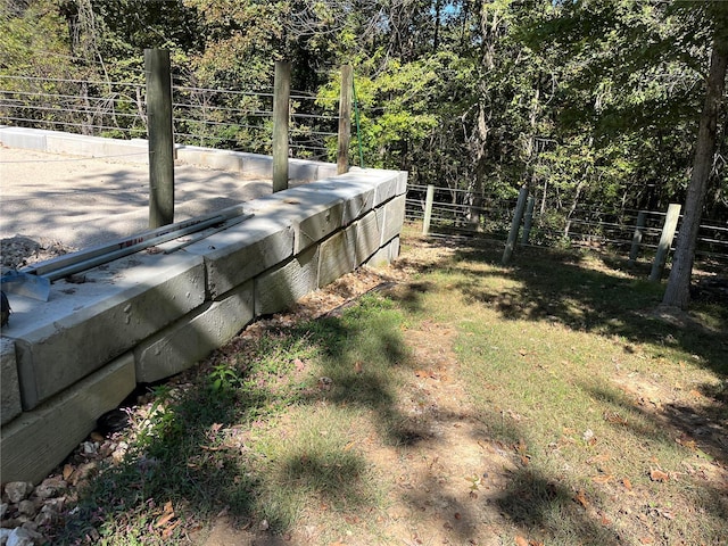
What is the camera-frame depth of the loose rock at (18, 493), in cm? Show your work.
Edge pixels: (3, 489), (32, 489)
True size across the view ≈ 10.8 cm
Size in pixels = 32 - 3 = 29 px
Focal length ≈ 530 px
Distance from the camera = focal length · true size / size in pixels = 530 · 10.8 / 29 = 197.4 cm
